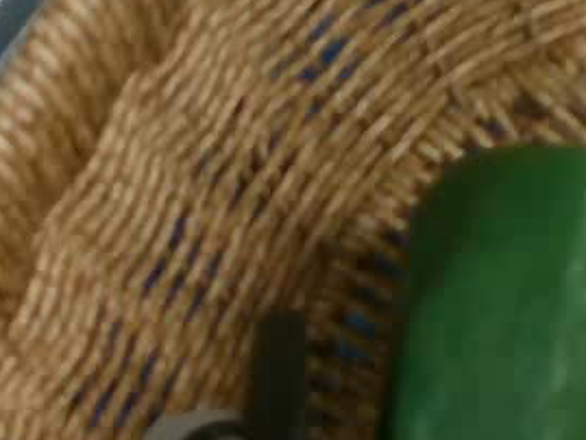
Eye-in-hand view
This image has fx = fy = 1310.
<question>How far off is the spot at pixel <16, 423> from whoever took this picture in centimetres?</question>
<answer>20.6</answer>
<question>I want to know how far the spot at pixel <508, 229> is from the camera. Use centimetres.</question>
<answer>18.5</answer>
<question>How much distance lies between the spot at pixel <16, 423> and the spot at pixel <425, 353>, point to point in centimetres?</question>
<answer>6.6</answer>
